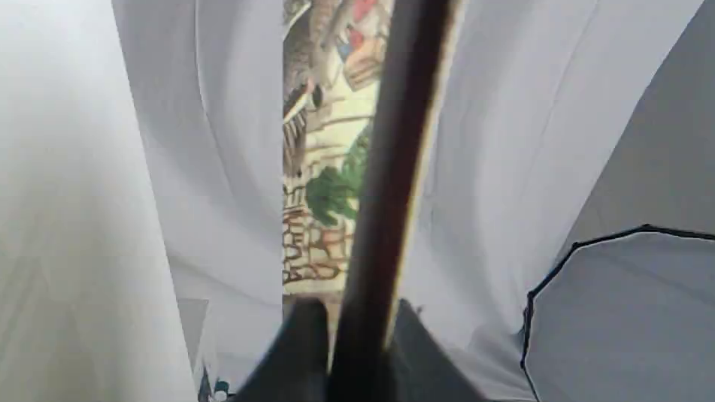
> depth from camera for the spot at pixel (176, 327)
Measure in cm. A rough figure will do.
Approx. 63 cm
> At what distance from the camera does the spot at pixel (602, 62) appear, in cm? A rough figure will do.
Approx. 143 cm
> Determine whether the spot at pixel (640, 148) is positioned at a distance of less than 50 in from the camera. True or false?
False
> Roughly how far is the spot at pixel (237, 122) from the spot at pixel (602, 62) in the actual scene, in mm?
Approx. 785 mm
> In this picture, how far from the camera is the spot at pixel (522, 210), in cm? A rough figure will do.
Approx. 174 cm
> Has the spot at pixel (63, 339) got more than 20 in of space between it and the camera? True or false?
False
